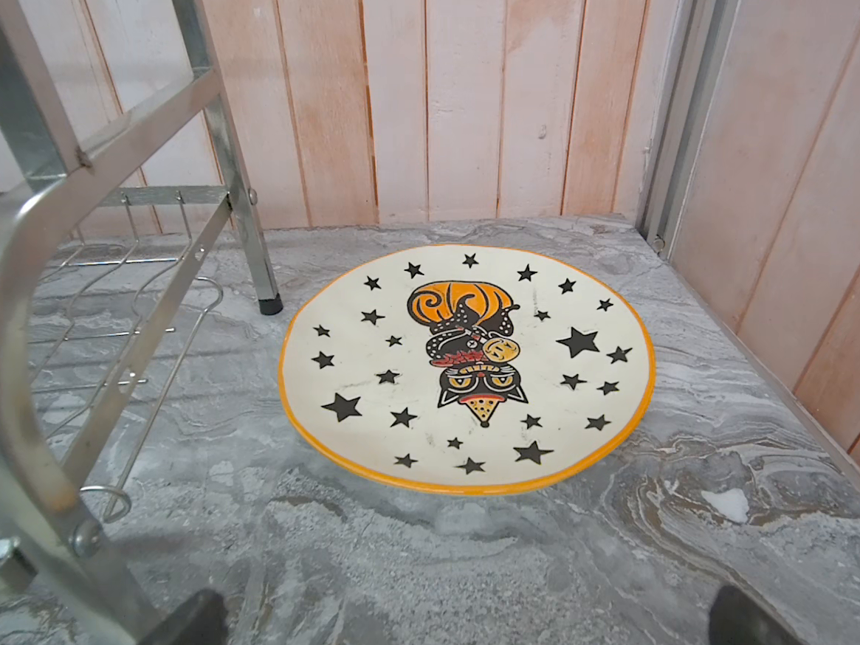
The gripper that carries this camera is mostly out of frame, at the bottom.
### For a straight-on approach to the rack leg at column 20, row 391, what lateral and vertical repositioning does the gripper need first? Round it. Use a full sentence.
Along its own axes, the gripper should go toward the rack leg at column 20, row 391 by 0.12 m to the left and 0.02 m up.

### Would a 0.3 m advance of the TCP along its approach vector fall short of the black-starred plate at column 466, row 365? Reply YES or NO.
NO

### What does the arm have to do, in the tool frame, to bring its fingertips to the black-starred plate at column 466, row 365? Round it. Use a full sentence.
The hand-frame displacement from the fingertips to the black-starred plate at column 466, row 365 is 0.01 m to the left, 0.07 m down and 0.21 m forward.

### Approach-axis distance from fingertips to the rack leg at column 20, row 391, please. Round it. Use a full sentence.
Measured along the approach axis, the fingertips are short of the rack leg at column 20, row 391 by 0.04 m.

